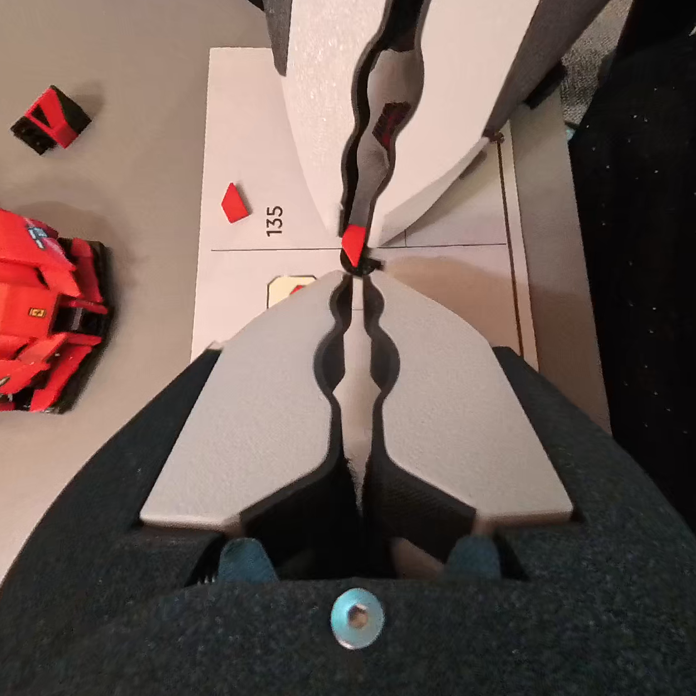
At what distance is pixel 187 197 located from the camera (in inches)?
6.93

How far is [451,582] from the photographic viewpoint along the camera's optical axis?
56 millimetres

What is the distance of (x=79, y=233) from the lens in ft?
0.573

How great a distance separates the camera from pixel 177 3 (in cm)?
18.8

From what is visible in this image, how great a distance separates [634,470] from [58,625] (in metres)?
0.081

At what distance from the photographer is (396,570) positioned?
15.3cm

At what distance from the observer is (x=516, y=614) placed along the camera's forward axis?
0.173 feet

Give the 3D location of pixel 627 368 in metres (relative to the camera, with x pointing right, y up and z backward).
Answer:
(0.103, -0.006, -0.165)

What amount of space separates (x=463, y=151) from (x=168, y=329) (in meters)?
0.121

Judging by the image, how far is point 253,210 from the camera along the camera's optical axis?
0.572ft

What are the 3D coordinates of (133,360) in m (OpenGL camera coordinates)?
(-0.079, -0.003, -0.167)

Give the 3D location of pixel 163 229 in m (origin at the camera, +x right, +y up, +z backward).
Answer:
(-0.072, 0.049, -0.174)

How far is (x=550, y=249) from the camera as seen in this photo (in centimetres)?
17.0

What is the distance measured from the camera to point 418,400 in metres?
0.084
